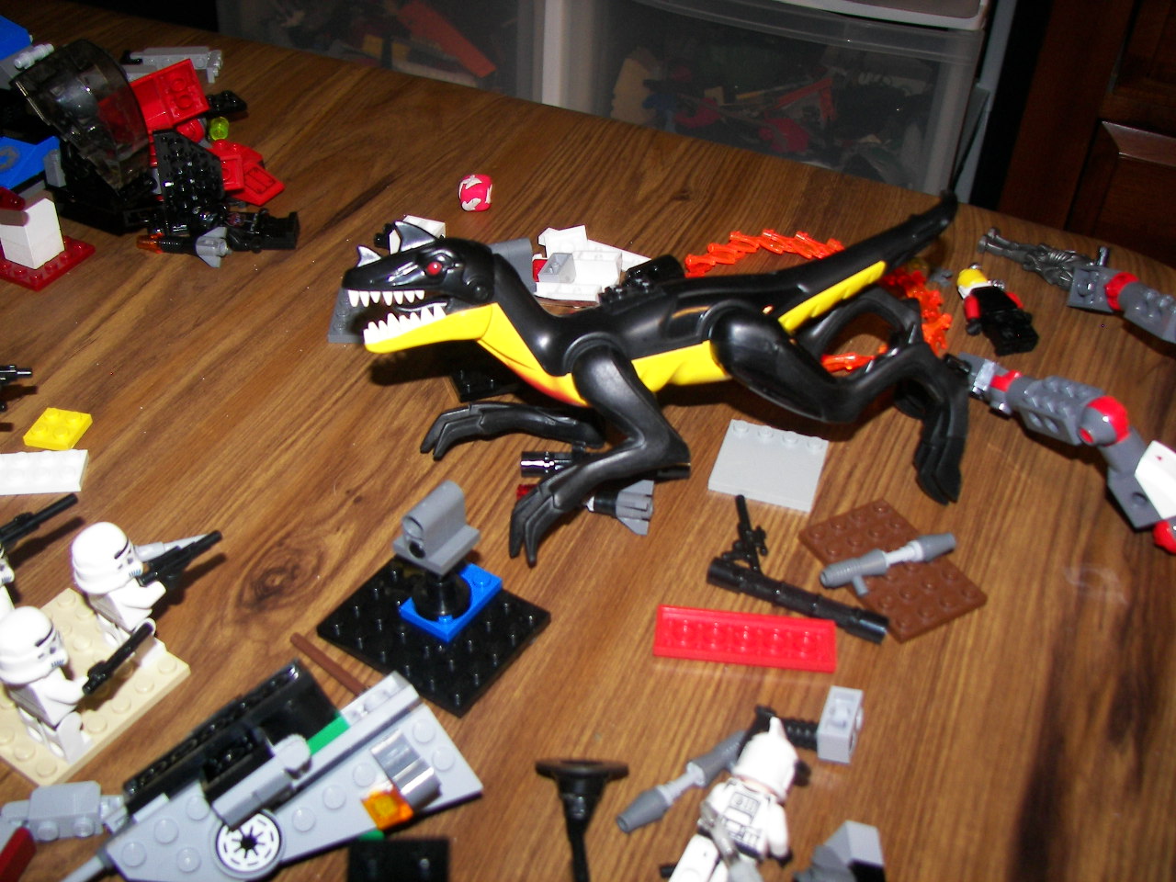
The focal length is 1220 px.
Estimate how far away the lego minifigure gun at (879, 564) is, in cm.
34.6
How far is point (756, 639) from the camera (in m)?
0.325
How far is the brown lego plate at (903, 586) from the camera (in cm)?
35.6
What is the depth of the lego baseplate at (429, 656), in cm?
32.7
